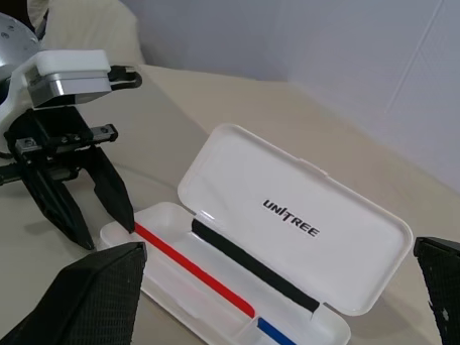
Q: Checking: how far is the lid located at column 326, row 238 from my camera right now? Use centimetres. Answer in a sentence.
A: The depth of the lid located at column 326, row 238 is 33.1 centimetres.
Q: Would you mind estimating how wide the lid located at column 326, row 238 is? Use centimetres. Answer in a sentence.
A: The lid located at column 326, row 238 measures 9.2 centimetres across.
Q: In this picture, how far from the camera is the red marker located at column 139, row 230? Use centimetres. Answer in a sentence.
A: The distance from the camera to the red marker located at column 139, row 230 is 33.6 centimetres.
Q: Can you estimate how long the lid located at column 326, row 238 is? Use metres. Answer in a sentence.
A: The longest measurement of the lid located at column 326, row 238 is around 0.198 metres.
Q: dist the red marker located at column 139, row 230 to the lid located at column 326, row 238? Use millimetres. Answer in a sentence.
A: The lid located at column 326, row 238 lies at a distance from the red marker located at column 139, row 230 of about 157 millimetres.
